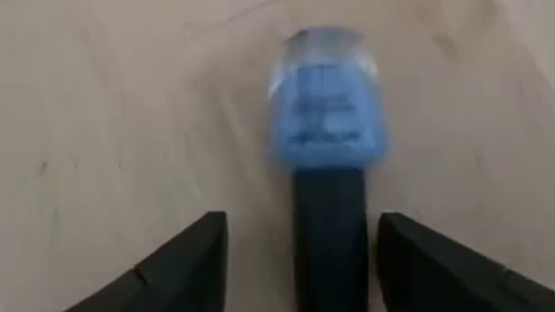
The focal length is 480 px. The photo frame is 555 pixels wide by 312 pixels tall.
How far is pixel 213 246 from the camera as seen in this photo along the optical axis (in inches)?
3.38

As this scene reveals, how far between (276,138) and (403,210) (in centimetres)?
3.4

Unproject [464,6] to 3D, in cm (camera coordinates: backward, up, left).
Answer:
(-11.8, 3.7, -4.6)

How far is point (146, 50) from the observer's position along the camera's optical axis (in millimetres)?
119

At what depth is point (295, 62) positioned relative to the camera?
10.0 cm

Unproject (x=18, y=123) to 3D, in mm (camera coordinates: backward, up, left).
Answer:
(-117, 8, 66)

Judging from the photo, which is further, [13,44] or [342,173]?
[13,44]

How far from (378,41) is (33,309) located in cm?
10.4

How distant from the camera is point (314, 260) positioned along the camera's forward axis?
10.1cm

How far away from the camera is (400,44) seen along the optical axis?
117 millimetres

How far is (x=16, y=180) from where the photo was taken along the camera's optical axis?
114 millimetres

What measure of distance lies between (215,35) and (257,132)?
0.090 feet

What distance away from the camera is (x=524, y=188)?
110 millimetres

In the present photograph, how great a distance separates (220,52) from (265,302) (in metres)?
0.061

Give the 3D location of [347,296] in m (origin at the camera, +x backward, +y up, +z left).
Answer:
(-0.101, -0.030, -0.014)

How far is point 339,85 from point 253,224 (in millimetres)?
38

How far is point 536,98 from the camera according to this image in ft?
0.371

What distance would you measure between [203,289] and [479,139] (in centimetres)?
7.2

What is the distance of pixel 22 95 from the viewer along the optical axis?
11.8 centimetres
